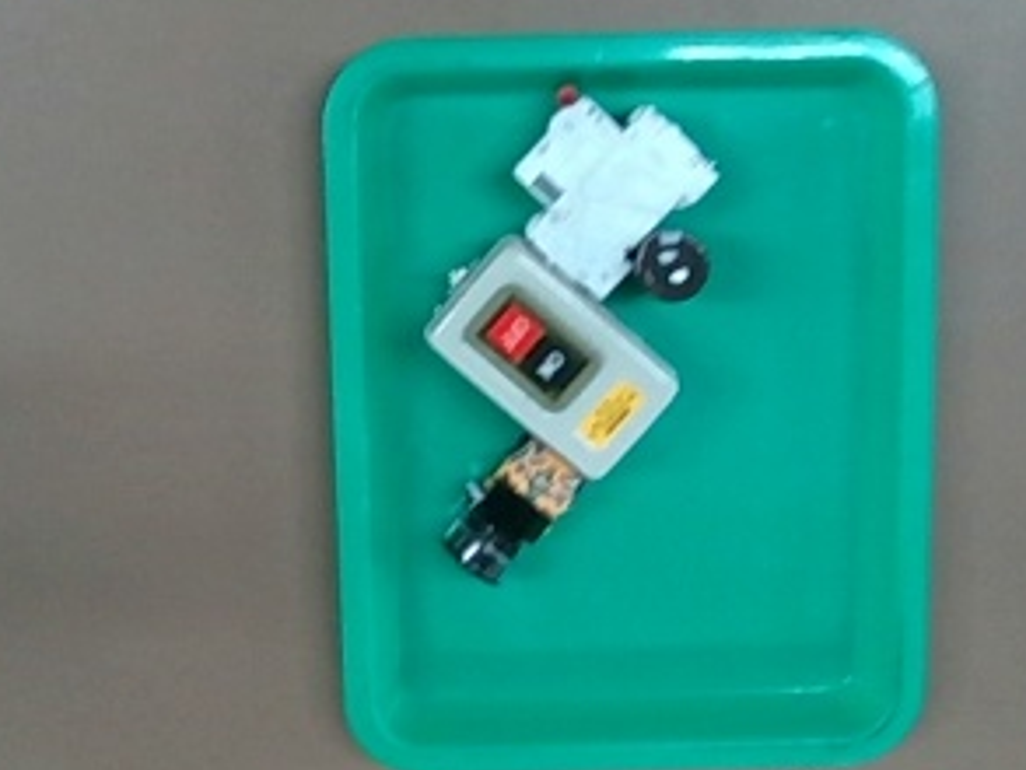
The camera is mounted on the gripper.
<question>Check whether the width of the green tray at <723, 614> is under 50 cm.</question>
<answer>Yes.</answer>
